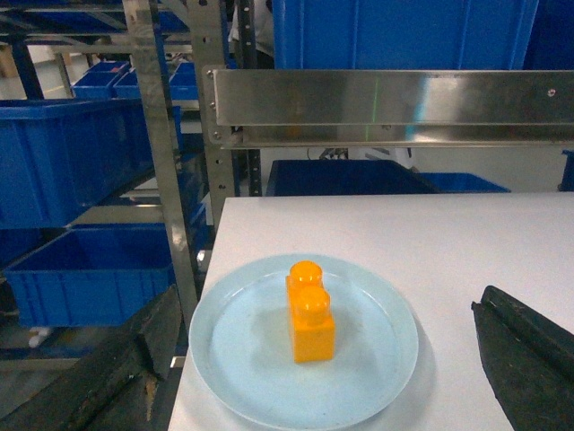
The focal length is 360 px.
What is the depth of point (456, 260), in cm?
40.3
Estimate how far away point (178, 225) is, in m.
0.667
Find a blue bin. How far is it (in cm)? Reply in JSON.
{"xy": [81, 286], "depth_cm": 89.1}
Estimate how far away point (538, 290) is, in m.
0.362
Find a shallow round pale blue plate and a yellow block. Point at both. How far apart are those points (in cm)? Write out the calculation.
Shallow round pale blue plate: at (239, 345), depth ≈ 29.0 cm
Yellow block: at (311, 322), depth ≈ 25.8 cm
Difference in the image plane ≈ 6.2 cm
Depth difference = 29.0 − 25.8 = 3.2 cm
Total distance = √(difference in the image plane² + depth difference²) = √(6.2² + 3.2²) = 7.0 cm
